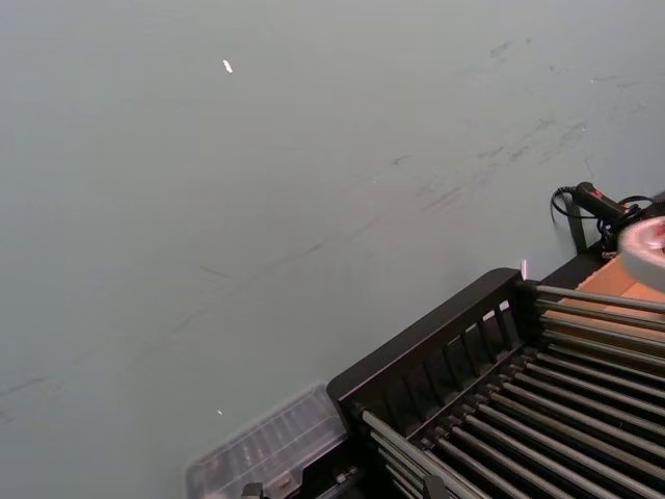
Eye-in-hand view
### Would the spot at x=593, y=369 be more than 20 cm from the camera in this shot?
yes

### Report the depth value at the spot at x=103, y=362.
32.7 cm

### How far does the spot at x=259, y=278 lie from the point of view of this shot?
37.6 cm

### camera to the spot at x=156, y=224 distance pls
33.8 cm

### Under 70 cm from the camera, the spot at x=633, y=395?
yes

